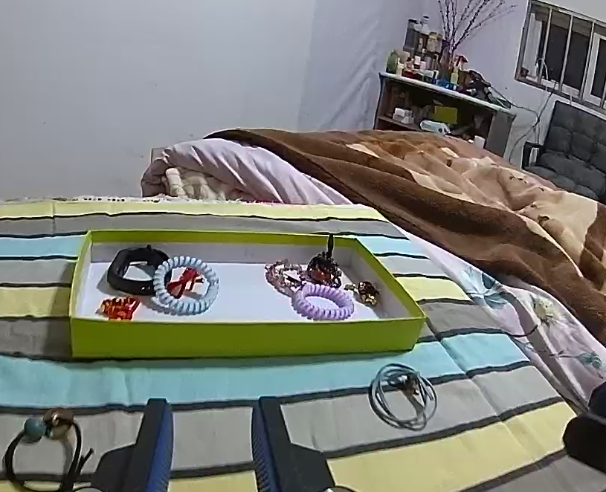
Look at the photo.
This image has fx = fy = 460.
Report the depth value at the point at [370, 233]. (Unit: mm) It's about 588 mm away.
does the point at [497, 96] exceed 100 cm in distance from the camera yes
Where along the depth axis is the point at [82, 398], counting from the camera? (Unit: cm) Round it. The point at [82, 398] sits about 25 cm away.
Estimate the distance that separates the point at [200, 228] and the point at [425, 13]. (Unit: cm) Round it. Best guess: 272 cm.
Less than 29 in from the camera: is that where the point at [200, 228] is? yes
